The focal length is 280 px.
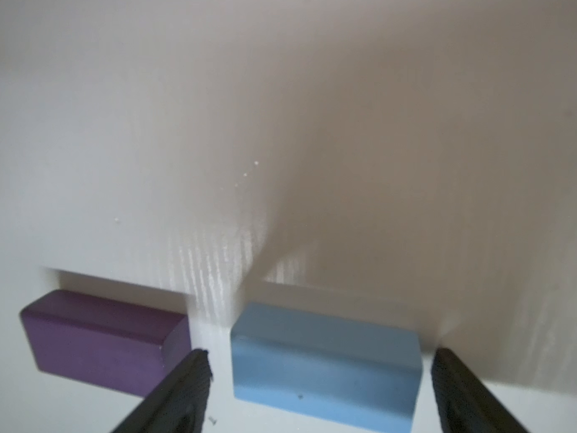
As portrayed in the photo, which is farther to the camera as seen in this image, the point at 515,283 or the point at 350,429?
the point at 350,429

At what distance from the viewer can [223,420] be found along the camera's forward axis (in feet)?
0.431

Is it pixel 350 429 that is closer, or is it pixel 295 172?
pixel 295 172

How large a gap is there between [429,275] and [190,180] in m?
0.084

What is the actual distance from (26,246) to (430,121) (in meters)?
0.157

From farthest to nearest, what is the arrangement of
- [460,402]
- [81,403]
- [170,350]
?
[81,403], [170,350], [460,402]

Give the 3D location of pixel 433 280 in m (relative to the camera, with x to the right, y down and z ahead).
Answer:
(0.048, 0.019, 0.089)

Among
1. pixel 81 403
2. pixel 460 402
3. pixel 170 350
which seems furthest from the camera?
pixel 81 403

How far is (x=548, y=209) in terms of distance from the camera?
74mm

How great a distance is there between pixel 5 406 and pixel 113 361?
4.06 inches

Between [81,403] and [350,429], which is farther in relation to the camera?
[81,403]

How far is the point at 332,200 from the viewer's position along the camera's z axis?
3.49 inches

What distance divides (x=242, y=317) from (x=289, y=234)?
0.106 feet

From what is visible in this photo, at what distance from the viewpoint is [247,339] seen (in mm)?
95

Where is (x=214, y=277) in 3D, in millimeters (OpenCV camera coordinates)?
(-27, 21, 109)

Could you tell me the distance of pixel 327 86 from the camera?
78 mm

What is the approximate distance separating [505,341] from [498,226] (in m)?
0.038

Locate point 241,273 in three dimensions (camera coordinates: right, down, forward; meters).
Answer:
(-0.016, 0.019, 0.106)

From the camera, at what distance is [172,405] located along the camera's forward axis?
0.256ft

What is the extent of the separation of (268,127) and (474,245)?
0.235 feet

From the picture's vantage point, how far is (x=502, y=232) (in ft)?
0.259

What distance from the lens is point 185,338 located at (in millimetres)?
117

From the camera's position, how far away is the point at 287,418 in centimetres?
12.2
